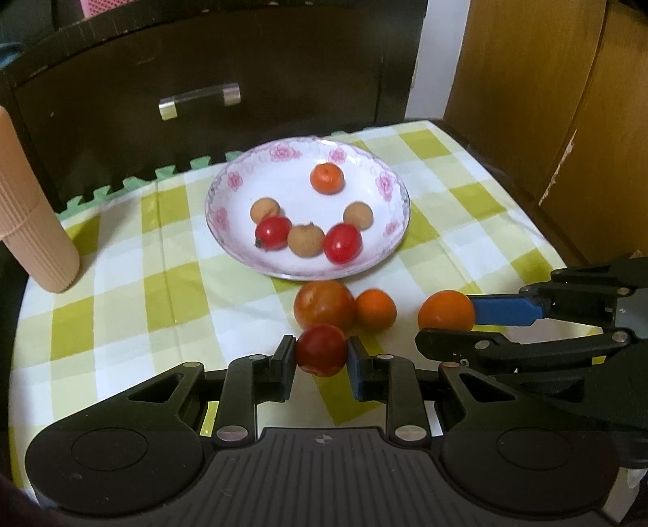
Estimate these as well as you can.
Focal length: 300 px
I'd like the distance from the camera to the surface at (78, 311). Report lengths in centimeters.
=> 21.3 cm
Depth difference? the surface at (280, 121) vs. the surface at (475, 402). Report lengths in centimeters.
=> 27.5 cm
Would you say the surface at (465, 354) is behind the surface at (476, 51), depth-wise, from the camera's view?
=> no
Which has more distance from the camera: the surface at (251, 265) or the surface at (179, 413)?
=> the surface at (251, 265)
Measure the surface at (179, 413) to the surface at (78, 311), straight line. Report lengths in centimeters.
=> 24.1 cm
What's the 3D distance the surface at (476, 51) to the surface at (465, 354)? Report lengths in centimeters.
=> 93.3 cm
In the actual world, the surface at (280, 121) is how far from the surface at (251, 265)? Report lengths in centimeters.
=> 22.3 cm
